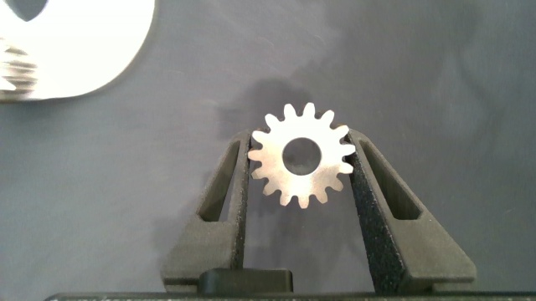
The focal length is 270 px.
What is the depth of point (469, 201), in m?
0.188
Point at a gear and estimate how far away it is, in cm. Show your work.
Position in the image: (298, 126)
Edges: (297, 196), (305, 105)
Apparent size = sqrt((305 - 297)^2 + (196 - 105)^2) = 91 px
True size: about 3.4 cm
Depth = focal length * true size / apparent size = 270 * 3.4 / 91 = 10.1 cm
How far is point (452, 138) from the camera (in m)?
0.181
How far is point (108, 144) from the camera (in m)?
0.184
